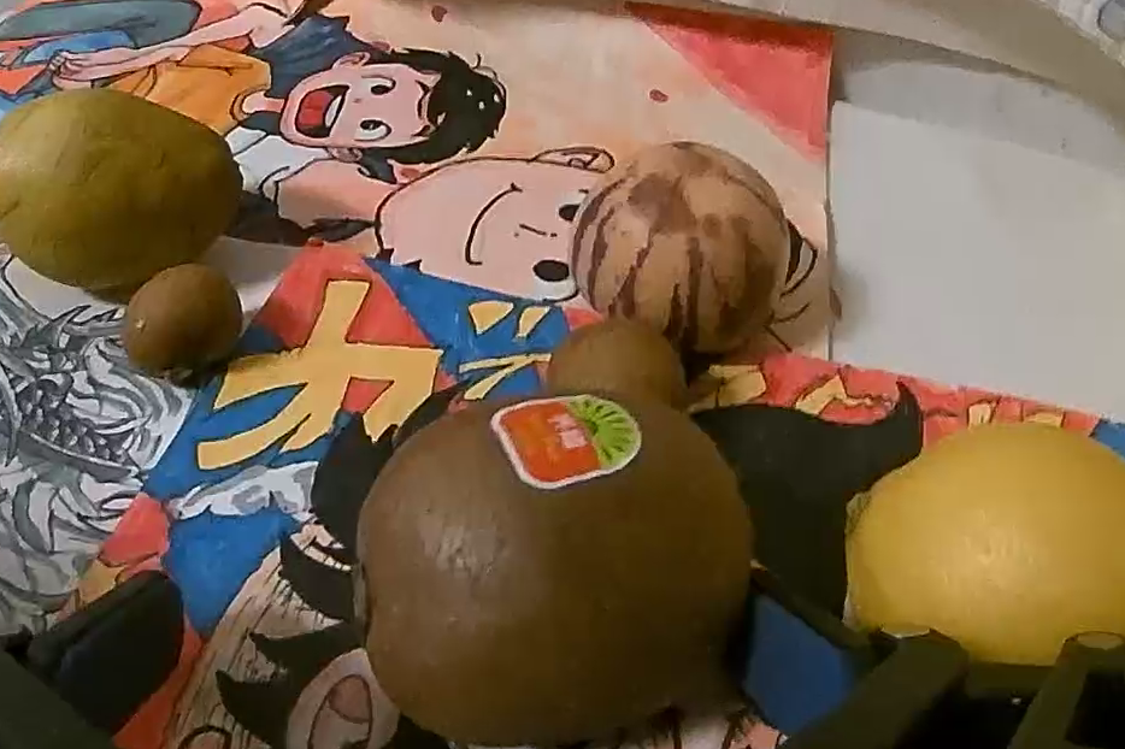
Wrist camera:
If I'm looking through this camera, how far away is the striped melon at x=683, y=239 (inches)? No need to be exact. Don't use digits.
Seven inches
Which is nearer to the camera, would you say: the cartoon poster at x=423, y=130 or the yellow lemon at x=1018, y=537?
The yellow lemon
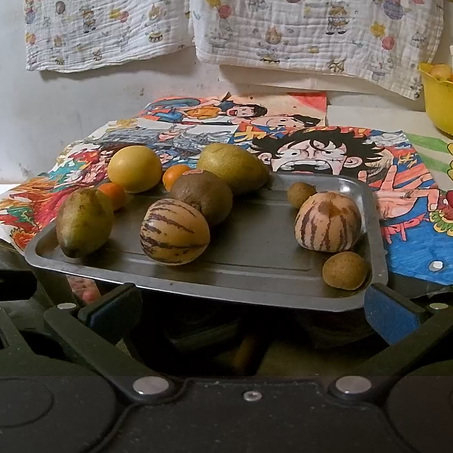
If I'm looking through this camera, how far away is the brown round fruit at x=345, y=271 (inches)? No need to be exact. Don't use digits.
Nine inches
